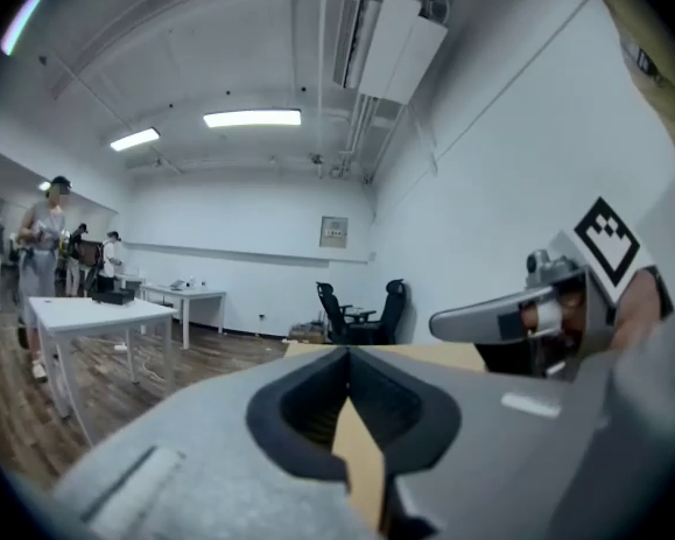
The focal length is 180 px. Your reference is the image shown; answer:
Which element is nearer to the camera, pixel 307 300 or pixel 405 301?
pixel 405 301

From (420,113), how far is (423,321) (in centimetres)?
212.5

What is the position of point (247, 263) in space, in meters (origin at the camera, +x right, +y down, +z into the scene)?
(-1.541, -0.110, 2.837)

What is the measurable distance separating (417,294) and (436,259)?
38.8 centimetres

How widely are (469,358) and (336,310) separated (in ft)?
5.18

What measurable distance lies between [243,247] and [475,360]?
3207mm

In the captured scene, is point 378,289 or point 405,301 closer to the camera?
point 405,301

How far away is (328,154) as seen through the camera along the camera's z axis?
8.221 ft

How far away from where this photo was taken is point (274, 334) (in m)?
2.84

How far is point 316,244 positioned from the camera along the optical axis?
290.8 centimetres

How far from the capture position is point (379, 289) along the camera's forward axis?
2402 mm

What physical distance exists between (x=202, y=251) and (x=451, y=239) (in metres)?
3.67

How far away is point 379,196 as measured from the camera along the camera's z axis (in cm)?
275.8

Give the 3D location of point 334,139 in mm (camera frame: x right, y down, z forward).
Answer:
(-60, -1993, 2296)

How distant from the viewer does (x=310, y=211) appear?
291.6 centimetres

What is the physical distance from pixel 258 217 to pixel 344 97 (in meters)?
2.25

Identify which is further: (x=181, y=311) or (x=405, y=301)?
(x=181, y=311)

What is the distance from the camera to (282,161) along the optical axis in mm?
2611

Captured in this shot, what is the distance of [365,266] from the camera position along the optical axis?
2.97 metres

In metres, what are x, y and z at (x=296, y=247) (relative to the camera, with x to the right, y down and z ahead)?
(-0.681, -0.368, 2.879)

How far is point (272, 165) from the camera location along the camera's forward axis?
8.740ft
